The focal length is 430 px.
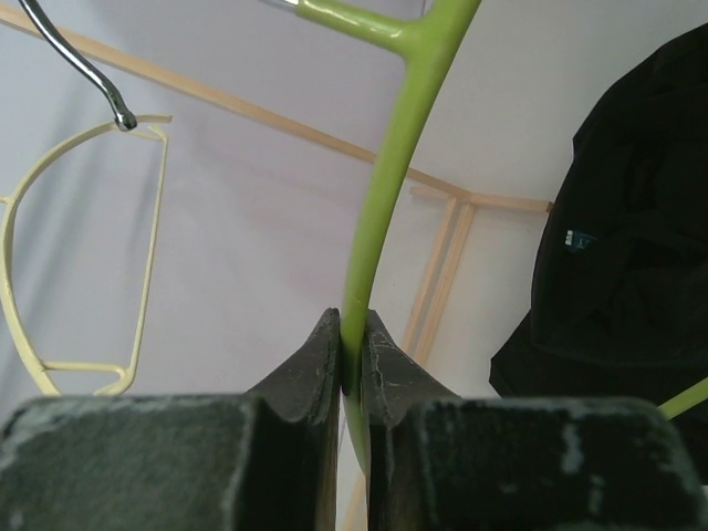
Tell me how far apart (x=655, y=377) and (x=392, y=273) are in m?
0.46

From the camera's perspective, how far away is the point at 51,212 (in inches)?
22.29

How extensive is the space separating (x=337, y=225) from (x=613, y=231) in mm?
522

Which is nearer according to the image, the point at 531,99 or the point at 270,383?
the point at 270,383

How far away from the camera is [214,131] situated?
66.9cm

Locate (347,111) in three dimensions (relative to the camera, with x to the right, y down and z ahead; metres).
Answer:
(-0.017, -0.282, 0.781)

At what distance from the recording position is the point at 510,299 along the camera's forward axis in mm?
486

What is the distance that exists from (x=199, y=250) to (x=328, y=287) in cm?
22.5

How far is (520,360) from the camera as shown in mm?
425

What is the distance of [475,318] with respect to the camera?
52.8 cm

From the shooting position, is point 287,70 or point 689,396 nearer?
point 689,396

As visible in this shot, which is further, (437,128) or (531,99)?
(437,128)

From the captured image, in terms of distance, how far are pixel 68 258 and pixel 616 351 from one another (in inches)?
25.07

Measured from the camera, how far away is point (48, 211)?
1.853ft

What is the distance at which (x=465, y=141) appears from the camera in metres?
0.63

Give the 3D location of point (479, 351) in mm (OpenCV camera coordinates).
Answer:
(144, 100, 508)

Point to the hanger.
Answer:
[383,188]

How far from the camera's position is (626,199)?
322 millimetres
